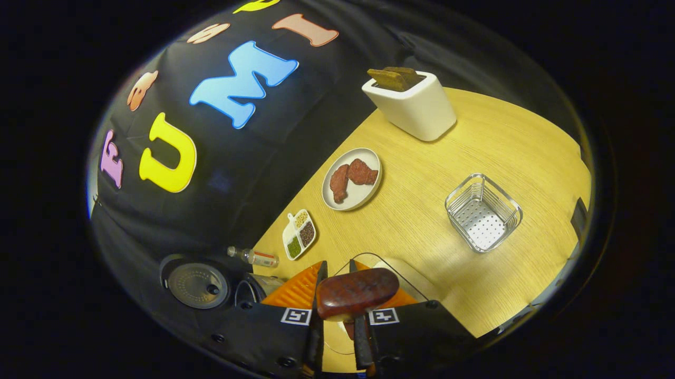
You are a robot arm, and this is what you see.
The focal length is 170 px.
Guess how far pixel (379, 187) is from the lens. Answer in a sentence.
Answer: Pixel (379, 187) lies at roughly 40.6 centimeters from the camera.
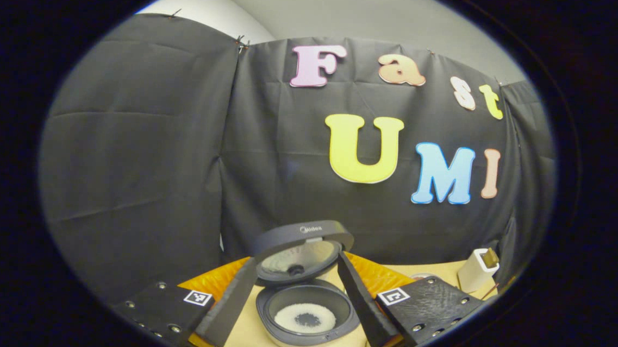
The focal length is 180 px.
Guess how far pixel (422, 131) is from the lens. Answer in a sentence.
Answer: Pixel (422, 131) lies at roughly 70.6 centimeters from the camera.
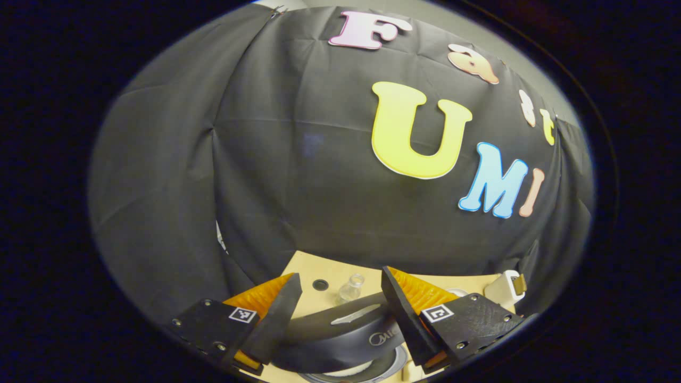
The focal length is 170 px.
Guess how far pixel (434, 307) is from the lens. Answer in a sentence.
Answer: Pixel (434, 307) lies at roughly 6.7 centimeters from the camera.
